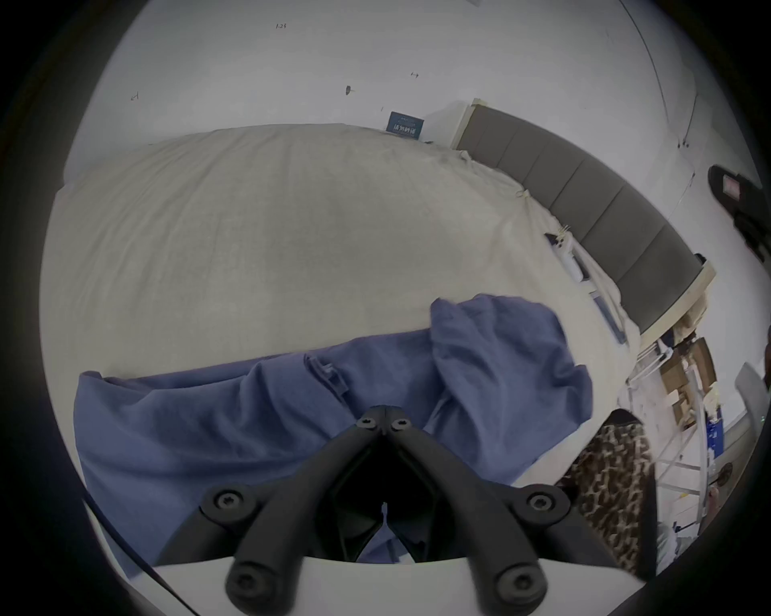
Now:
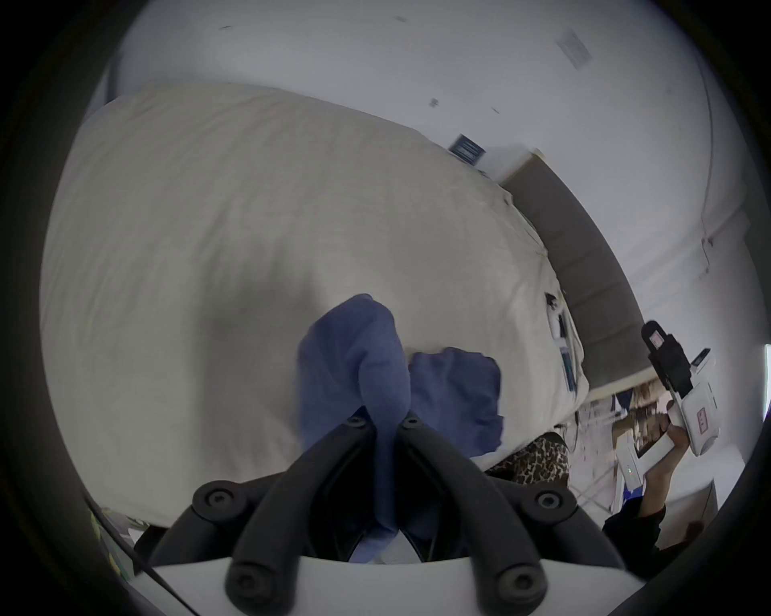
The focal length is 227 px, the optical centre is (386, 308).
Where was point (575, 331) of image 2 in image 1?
[598, 268]
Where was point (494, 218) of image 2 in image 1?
[448, 170]
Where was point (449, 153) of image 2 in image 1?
[386, 134]
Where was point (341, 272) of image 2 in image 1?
[188, 257]
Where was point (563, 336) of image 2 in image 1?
[586, 278]
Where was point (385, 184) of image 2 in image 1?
[283, 162]
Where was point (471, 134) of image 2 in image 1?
[402, 108]
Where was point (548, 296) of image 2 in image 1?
[549, 236]
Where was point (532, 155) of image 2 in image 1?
[474, 106]
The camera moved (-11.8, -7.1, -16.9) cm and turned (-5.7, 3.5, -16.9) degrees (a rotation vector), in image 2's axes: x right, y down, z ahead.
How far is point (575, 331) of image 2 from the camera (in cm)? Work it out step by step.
Match in image 1: (598, 268)
Lens distortion: too large to triangulate
Estimated depth ≈ 64.2 cm
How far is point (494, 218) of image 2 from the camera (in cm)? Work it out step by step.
Match in image 1: (448, 170)
Lens distortion: too large to triangulate
Estimated depth ≈ 71.3 cm
